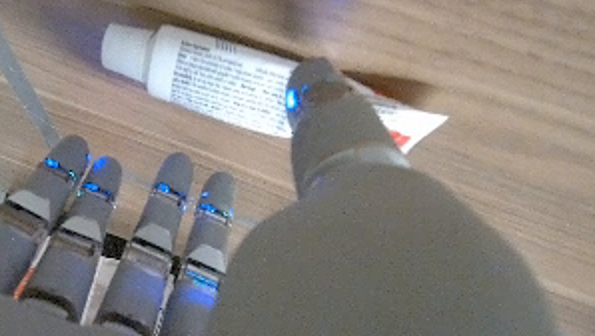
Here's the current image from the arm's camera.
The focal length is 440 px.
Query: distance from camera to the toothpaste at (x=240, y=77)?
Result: 15.6 cm.
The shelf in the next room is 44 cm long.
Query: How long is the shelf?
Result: The shelf is 44 cm long.
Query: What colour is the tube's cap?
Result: The tube's cap is white.
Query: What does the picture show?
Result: A grey robotic hand with small blue lights is over a wooden surface beside a white tube with printed text.
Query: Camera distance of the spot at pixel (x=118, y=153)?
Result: 29.0 cm.
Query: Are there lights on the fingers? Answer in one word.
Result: Yes
